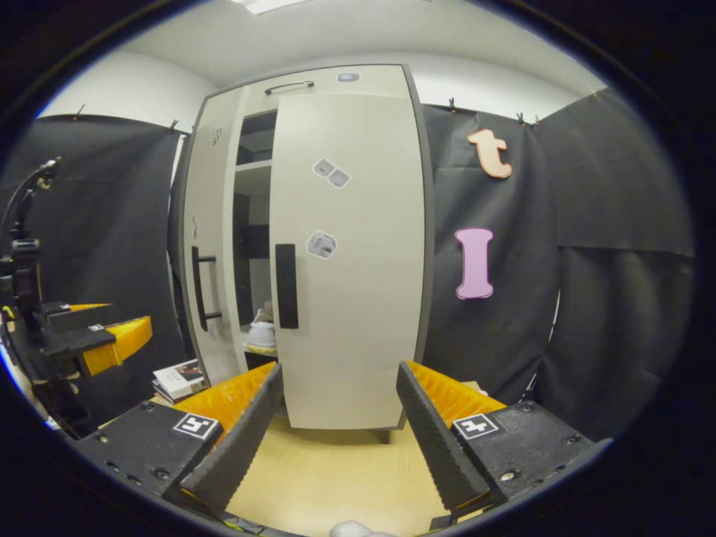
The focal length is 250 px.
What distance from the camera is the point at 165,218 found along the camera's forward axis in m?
0.889

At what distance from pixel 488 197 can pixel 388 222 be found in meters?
0.785

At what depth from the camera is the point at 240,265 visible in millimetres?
675

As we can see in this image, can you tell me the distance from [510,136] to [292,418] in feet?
4.847

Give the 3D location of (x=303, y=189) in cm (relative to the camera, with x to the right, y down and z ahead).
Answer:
(-8.3, -14.1, 34.5)

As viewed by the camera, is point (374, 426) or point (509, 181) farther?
point (509, 181)

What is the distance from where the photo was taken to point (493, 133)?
2.726 ft

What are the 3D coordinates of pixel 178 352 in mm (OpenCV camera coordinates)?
(-941, 506, 921)

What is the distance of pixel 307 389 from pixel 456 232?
2.815 ft

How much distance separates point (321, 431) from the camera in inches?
20.73

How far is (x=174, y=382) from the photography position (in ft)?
1.641

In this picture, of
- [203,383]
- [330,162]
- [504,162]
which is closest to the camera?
[330,162]

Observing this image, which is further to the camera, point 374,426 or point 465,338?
point 465,338

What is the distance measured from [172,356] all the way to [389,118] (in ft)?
4.640

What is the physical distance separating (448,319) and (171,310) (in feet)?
4.404

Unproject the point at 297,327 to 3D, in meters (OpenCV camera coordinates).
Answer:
(-0.093, 0.106, 0.354)

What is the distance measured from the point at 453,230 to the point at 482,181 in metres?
0.295

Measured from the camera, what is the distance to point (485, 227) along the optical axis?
0.904 metres

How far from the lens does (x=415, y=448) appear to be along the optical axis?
0.449 meters

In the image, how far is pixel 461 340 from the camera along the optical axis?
37.80 inches

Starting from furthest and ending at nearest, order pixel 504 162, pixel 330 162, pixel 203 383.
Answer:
pixel 504 162 → pixel 203 383 → pixel 330 162

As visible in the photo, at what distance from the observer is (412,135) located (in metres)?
0.362

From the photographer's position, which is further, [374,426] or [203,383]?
[203,383]
